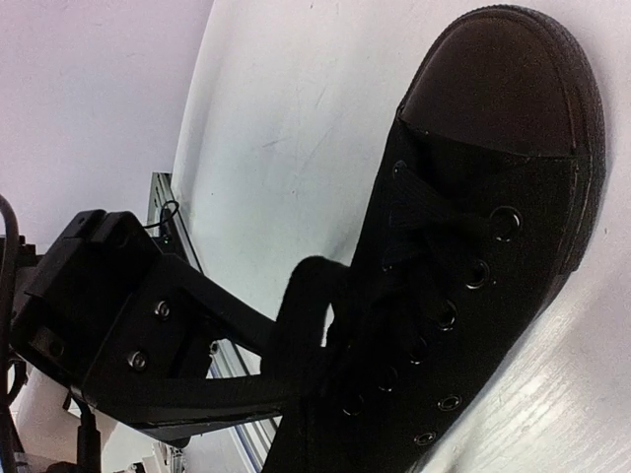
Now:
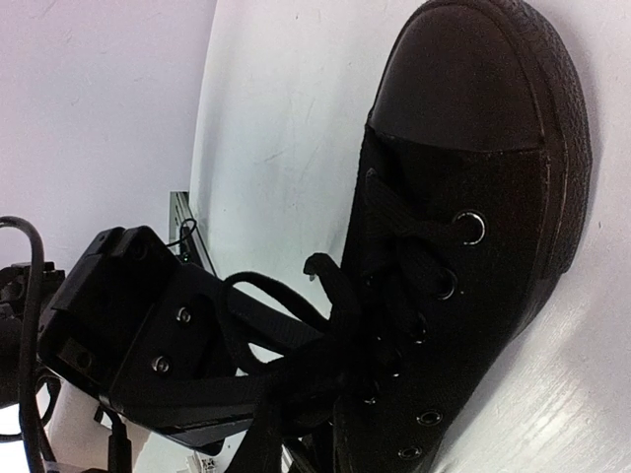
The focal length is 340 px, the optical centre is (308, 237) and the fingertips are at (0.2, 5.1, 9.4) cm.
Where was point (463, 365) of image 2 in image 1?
[484, 352]
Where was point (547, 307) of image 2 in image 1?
[555, 303]
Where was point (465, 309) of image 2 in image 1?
[494, 299]
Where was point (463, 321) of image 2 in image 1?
[491, 310]
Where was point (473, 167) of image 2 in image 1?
[512, 168]
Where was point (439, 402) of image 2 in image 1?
[460, 387]
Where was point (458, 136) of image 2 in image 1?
[497, 138]
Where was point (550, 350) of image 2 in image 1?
[554, 342]
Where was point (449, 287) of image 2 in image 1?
[481, 276]
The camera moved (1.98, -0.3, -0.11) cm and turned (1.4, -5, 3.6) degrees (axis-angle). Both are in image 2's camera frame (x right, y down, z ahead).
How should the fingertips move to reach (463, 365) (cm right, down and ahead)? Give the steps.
Same point in image 1: (484, 352)
Lens distortion: too large to triangulate
Depth by eye ~ 8.4 cm
Right of the camera ~ 4.4 cm
Down from the camera ~ 3.6 cm
From the fingertips = (right, down, depth) - fingertips = (4.4, 3.6, 8.4) - (0.2, 5.1, 9.4) = (4.2, -1.5, -1.0) cm
Between the fingers? maybe
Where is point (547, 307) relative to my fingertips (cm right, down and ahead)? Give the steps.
Same point in image 1: (555, 303)
Lens distortion: too large to triangulate
Depth by eye ~ 9.4 cm
Right of the camera ~ 8.1 cm
Down from the camera ~ 2.4 cm
From the fingertips = (right, down, depth) - fingertips = (8.1, 2.4, 9.4) - (0.2, 5.1, 9.4) = (7.9, -2.7, 0.0) cm
Between the fingers? no
